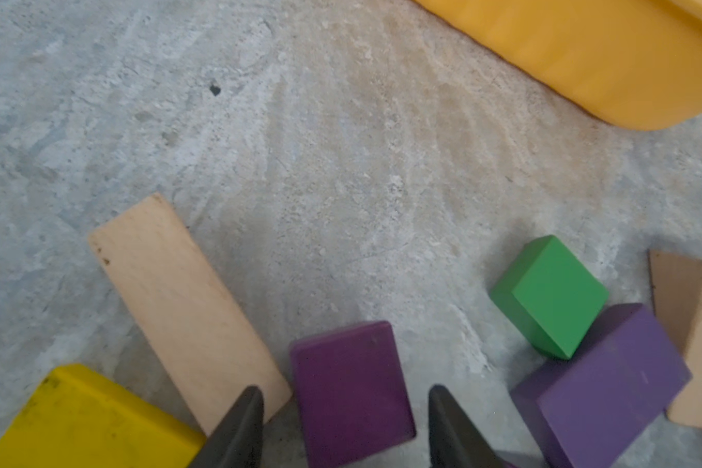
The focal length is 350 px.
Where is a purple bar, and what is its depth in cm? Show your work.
Location: (587, 401)
Edge pixels: (540, 447), (667, 337)
Apparent size = sqrt((667 - 540)**2 + (447 - 337)**2) = 168 px
Actual size ~ 6.1 cm
Distance from the camera = focal length * actual size / apparent size = 350 * 6.1 / 168 = 12.7 cm
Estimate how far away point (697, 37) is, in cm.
11.6
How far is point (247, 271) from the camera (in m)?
0.124
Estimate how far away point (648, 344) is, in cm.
12.5
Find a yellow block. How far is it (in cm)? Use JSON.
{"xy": [91, 447], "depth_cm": 9.1}
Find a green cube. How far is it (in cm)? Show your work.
Location: (549, 296)
Edge pixels: (519, 329), (584, 266)
Apparent size = sqrt((584 - 519)**2 + (329 - 266)**2) = 91 px
Actual size ~ 3.3 cm
Distance from the camera = focal length * actual size / apparent size = 350 * 3.3 / 91 = 12.7 cm
